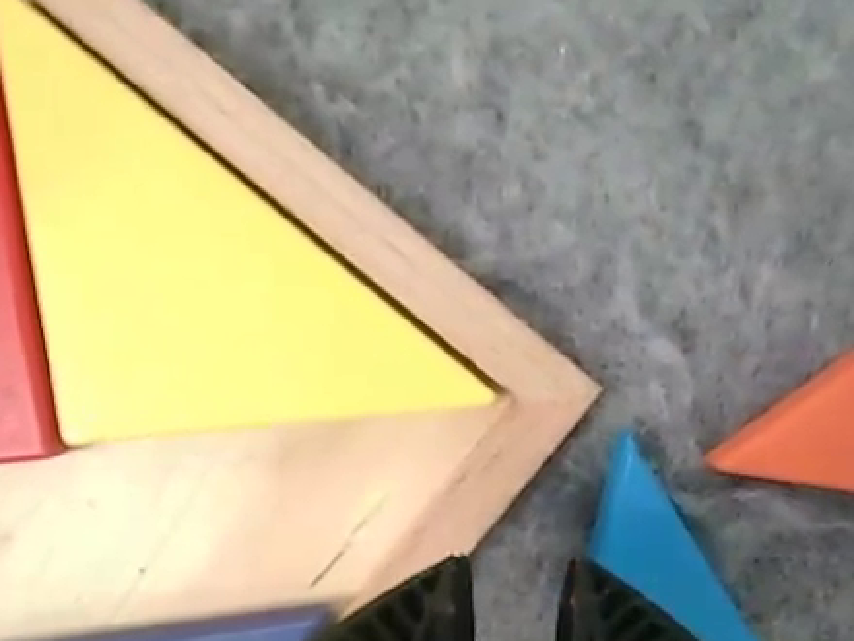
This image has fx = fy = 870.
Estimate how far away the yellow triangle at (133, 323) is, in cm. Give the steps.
True size ≈ 4.6 cm
Opposite edges: (58, 414), (248, 185)
Apparent size = √((248 − 58)² + (414 − 185)²) = 298 px
Distance = focal length × true size / apparent size = 870 × 4.6 / 298 = 13.4 cm
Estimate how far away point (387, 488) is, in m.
0.15
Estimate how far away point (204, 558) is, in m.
0.15
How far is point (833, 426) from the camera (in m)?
0.15
